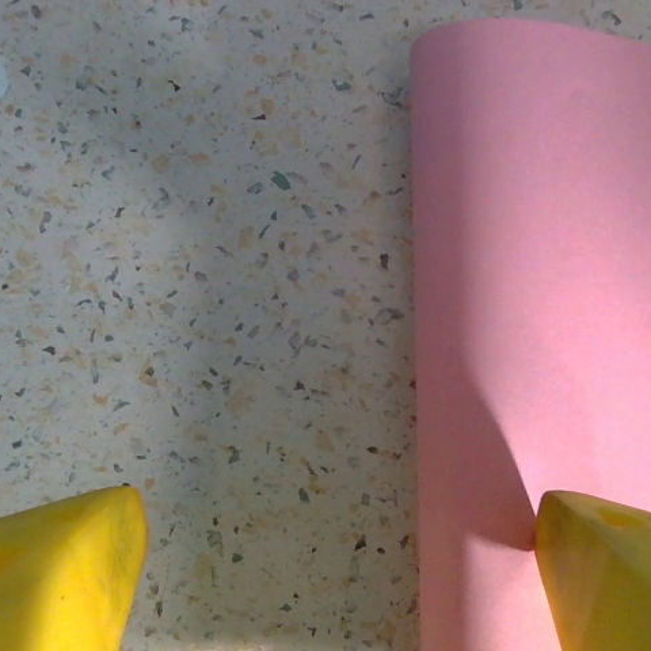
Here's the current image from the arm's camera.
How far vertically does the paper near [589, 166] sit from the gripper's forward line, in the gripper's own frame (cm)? In the wrist camera image, the vertical offset of the paper near [589, 166] from the gripper's pointing line is 5.3 centimetres up.
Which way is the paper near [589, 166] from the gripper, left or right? To center on the paper near [589, 166], the arm must translate right.
